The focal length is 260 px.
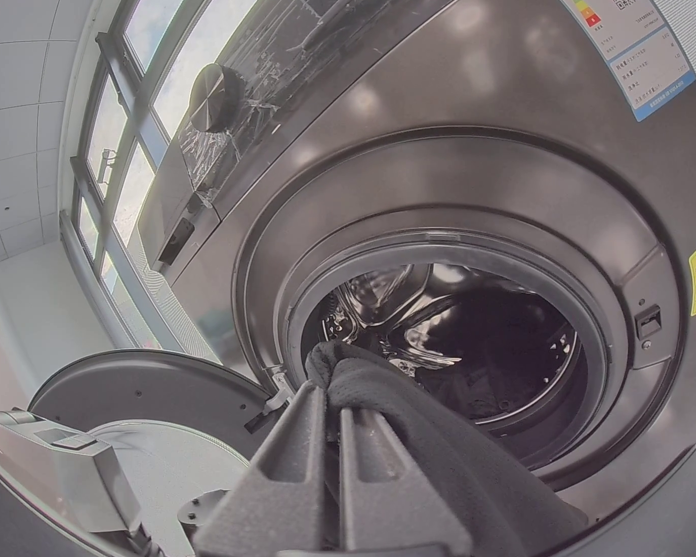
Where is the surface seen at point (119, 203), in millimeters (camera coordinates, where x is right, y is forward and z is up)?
(-1983, 1735, 595)

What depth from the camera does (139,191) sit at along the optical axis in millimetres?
1532

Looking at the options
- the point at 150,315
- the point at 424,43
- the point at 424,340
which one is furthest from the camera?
the point at 150,315

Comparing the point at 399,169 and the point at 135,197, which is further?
the point at 135,197

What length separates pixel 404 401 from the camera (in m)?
0.080

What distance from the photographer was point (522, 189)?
0.140m

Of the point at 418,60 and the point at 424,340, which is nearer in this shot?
the point at 418,60

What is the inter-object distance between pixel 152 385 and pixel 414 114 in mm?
373

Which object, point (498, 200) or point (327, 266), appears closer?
point (498, 200)

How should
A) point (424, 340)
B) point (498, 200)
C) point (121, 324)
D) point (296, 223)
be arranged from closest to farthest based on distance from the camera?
point (498, 200) → point (296, 223) → point (424, 340) → point (121, 324)

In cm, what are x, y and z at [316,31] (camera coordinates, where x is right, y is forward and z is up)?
(-1.8, 12.3, 15.7)

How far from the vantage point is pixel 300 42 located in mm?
130

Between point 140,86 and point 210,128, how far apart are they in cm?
188.4

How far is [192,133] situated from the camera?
0.208 m

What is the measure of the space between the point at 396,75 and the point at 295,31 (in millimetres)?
79

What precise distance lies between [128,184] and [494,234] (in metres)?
2.391

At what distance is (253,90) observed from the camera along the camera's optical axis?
15.8 centimetres

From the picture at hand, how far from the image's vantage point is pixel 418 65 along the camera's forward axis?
121 millimetres

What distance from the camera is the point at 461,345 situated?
0.558 meters

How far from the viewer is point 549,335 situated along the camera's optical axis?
16.96 inches

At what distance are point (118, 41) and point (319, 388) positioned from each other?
2.587m

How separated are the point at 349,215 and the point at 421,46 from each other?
125 millimetres

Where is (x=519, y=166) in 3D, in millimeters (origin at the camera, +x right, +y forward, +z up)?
(104, 134, 63)
